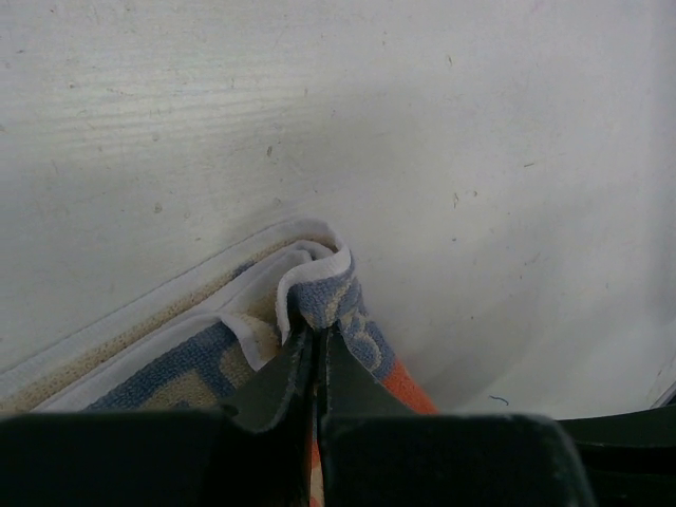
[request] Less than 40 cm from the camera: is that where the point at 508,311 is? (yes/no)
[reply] Yes.
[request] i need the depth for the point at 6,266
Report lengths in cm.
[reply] Approx. 11.4 cm.
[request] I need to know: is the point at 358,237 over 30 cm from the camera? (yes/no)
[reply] No.
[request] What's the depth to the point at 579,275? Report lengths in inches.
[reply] Approx. 11.2 in.
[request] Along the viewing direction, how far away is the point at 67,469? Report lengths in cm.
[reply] Approx. 3.0 cm.
